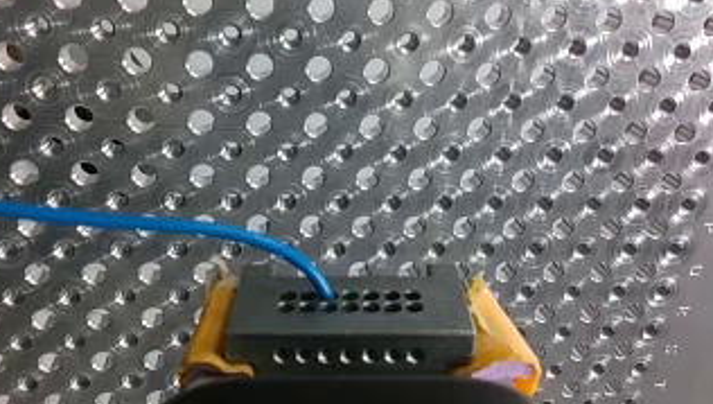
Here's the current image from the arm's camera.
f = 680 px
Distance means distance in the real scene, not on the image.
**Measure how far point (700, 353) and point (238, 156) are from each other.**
224 millimetres

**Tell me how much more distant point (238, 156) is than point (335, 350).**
130 millimetres

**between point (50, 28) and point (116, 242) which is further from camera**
point (116, 242)

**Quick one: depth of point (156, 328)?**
266 millimetres

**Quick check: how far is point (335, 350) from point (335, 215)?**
146 millimetres

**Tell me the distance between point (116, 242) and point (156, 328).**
40 millimetres

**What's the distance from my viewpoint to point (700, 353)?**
310 millimetres

